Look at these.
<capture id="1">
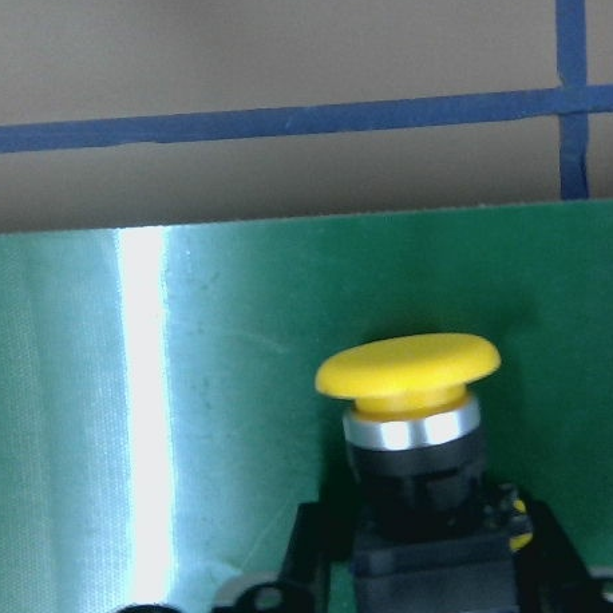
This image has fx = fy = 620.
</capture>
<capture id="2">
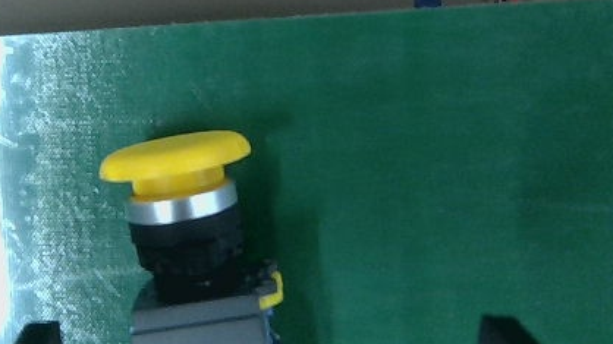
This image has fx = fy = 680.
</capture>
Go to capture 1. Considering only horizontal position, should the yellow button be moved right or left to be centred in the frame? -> Left.
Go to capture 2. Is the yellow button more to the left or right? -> Left.
